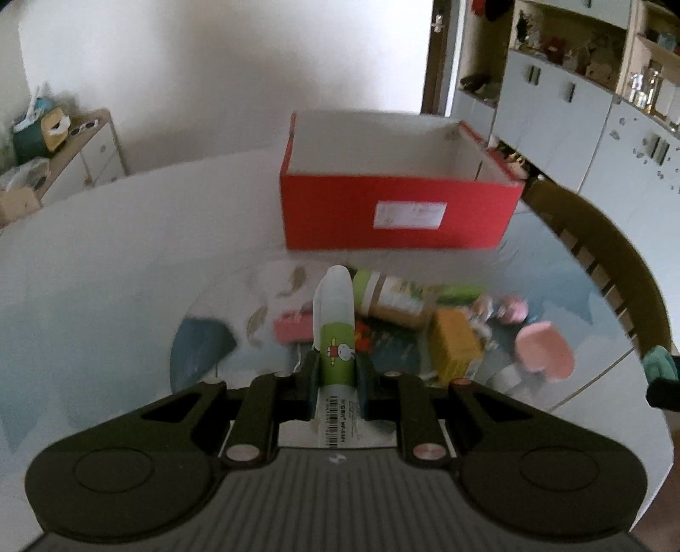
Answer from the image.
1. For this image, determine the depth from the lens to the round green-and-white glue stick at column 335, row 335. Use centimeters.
about 13.9 cm
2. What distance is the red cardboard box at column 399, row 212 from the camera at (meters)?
about 0.328 m
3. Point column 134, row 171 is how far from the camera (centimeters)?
about 104.6 cm
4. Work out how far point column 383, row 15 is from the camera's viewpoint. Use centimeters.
about 85.2 cm
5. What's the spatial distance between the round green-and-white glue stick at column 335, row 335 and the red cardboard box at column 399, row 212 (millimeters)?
about 224 mm
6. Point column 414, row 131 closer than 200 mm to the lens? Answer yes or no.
no
